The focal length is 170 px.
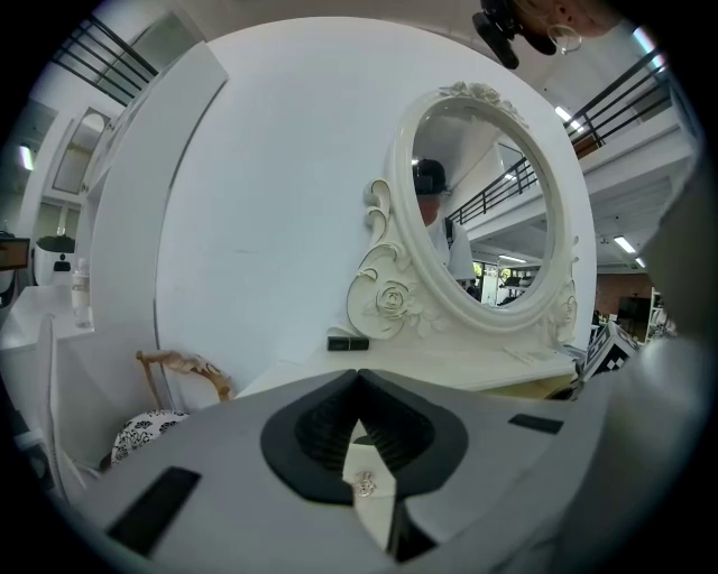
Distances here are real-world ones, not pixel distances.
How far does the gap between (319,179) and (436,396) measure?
42.9cm

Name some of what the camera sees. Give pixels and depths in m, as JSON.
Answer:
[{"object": "lipstick", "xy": [349, 344], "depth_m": 0.276}]

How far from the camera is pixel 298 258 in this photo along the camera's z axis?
0.358 meters

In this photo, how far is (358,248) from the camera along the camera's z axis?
351mm

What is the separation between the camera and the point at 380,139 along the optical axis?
0.340 meters

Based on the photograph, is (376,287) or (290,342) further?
(290,342)

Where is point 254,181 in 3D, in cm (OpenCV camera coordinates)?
(-26.9, -26.8, 36.0)

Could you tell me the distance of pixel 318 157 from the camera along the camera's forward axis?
350 millimetres

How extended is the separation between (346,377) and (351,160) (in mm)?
428

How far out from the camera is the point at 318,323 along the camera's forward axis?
14.10 inches

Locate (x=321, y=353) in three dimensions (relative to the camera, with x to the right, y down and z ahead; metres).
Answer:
(-0.059, 0.114, 0.261)

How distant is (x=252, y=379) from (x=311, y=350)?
0.664ft

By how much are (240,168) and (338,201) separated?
31.5 cm

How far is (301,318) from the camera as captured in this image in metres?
0.361

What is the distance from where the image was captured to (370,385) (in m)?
0.089

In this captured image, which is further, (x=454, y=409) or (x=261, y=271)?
(x=261, y=271)

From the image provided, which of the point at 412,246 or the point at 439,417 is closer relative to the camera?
the point at 439,417

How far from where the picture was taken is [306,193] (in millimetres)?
354
